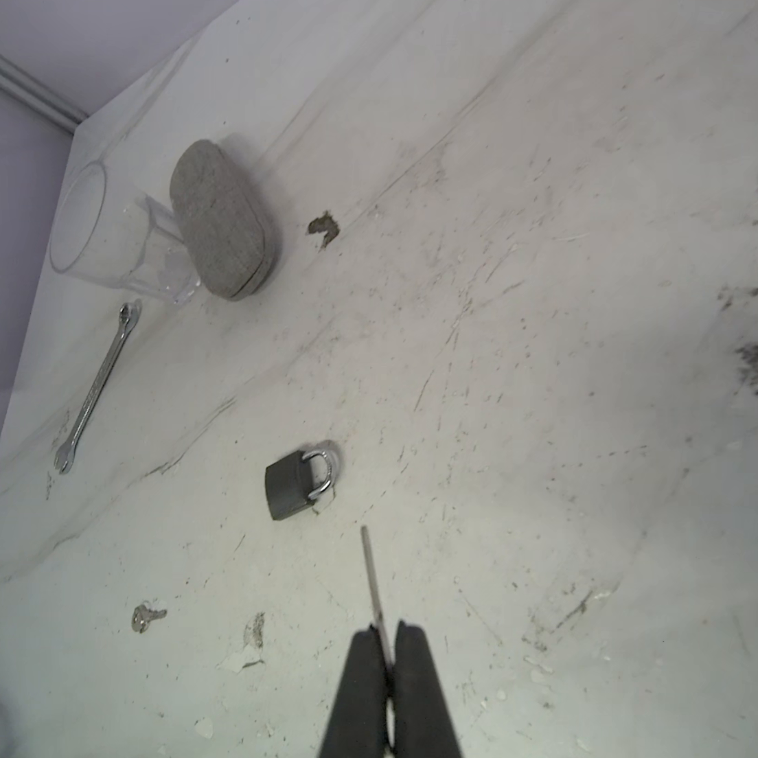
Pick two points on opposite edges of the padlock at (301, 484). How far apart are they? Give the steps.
Actual size: about 3.0 cm
Opposite edges: (287, 456), (311, 504)
Size in the image = sqrt((311 - 287)^2 + (504 - 456)^2) = 54 px
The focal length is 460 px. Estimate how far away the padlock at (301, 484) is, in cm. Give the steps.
Depth = focal length * actual size / size in the image = 460 * 3.0 / 54 = 25.6 cm
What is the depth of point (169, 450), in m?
0.37
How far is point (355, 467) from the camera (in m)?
0.26
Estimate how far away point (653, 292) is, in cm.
19.6
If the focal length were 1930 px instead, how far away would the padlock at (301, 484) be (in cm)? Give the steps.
Depth = focal length * actual size / size in the image = 1930 * 3.0 / 54 = 107.2 cm
